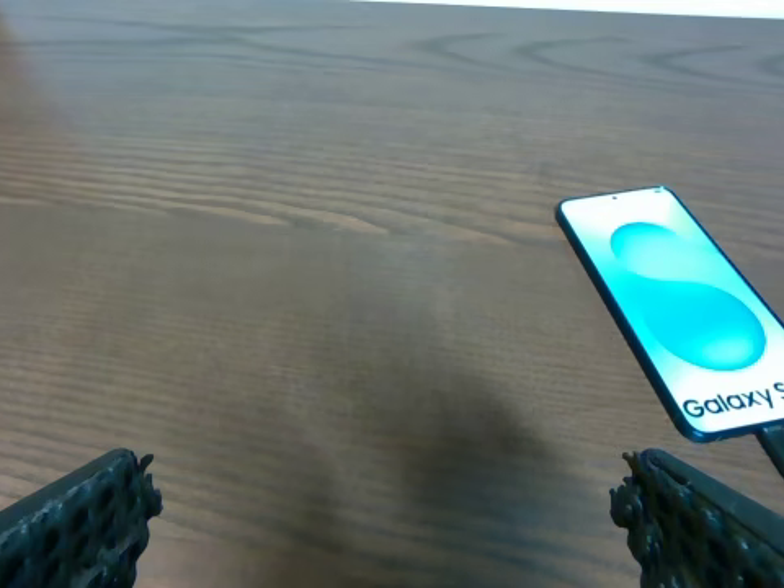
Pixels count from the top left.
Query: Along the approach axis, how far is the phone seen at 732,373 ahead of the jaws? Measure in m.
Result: Around 0.13 metres
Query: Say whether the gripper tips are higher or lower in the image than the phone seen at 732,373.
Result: Lower
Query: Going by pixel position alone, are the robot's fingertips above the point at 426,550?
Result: Yes
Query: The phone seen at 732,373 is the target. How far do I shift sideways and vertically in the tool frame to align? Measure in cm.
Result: Right: 16 centimetres; down: 7 centimetres
